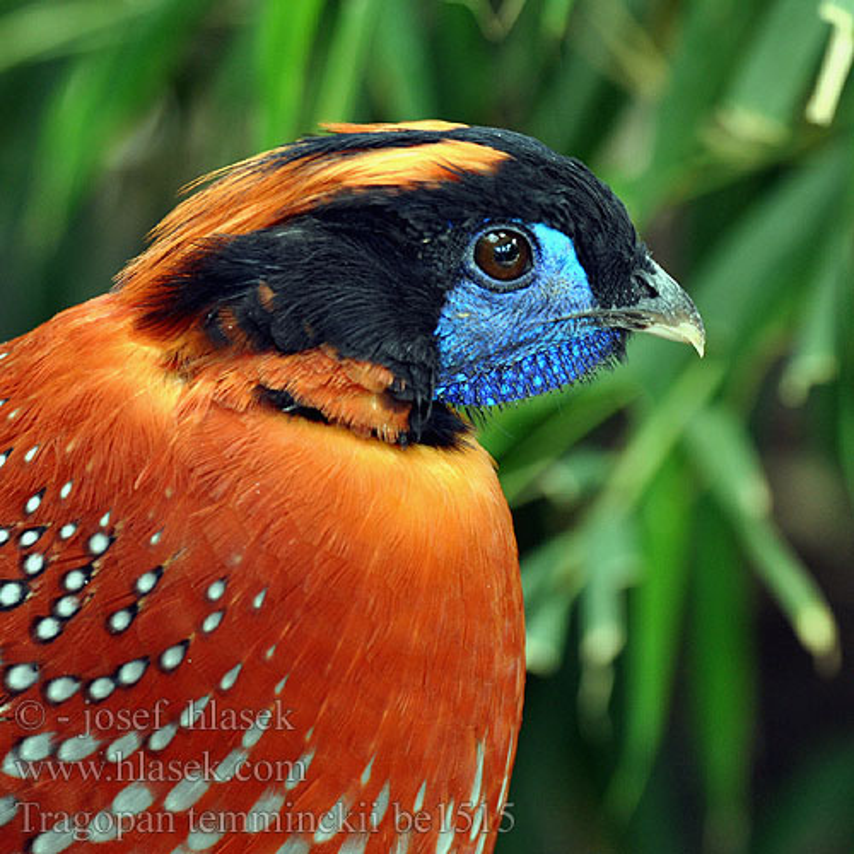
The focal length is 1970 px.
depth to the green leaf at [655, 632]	0.539 meters
